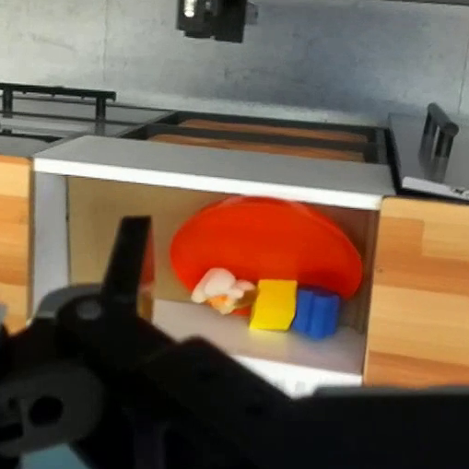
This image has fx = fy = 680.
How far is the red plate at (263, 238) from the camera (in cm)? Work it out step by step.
Physical size: about 18.0 cm
Edge pixels: (172, 241), (357, 250)
Size in pixels = sqrt((357 - 172)^2 + (250 - 241)^2) = 185 px
Depth = focal length * physical size / size in pixels = 680 * 18.0 / 185 = 66.2 cm
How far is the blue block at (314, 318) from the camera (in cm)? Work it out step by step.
Physical size: about 4.8 cm
Edge pixels: (311, 338), (320, 290)
Size in pixels = sqrt((320 - 311)^2 + (338 - 290)^2) = 49 px
Depth = focal length * physical size / size in pixels = 680 * 4.8 / 49 = 66.6 cm
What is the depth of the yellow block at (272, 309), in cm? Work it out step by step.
Physical size: about 4.9 cm
Edge pixels: (271, 329), (275, 280)
Size in pixels = sqrt((275 - 271)^2 + (329 - 280)^2) = 49 px
Depth = focal length * physical size / size in pixels = 680 * 4.9 / 49 = 68.0 cm
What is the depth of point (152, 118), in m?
1.122
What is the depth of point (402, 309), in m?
0.585
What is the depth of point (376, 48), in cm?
111.8
